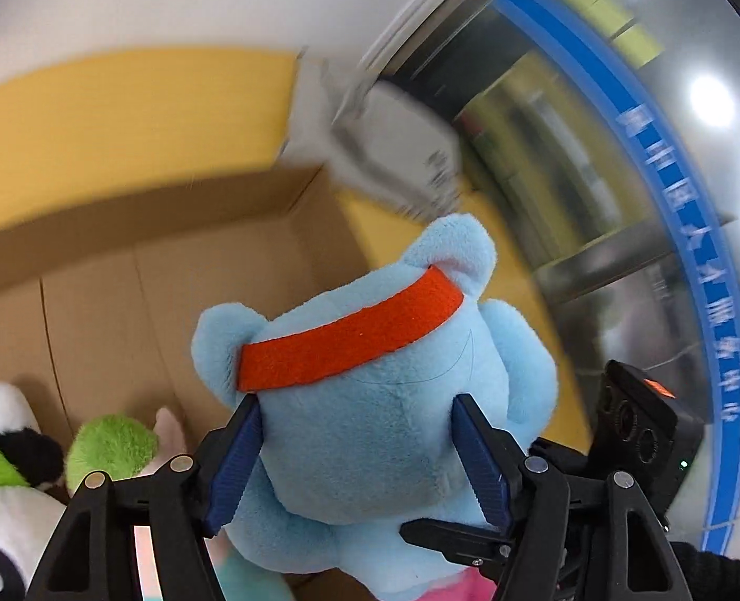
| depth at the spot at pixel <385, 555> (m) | 0.115 |
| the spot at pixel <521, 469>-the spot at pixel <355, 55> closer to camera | spot at pixel <521, 469> |
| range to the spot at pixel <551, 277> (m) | 0.633 |
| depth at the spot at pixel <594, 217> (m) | 0.526 |
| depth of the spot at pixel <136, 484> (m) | 0.061 |
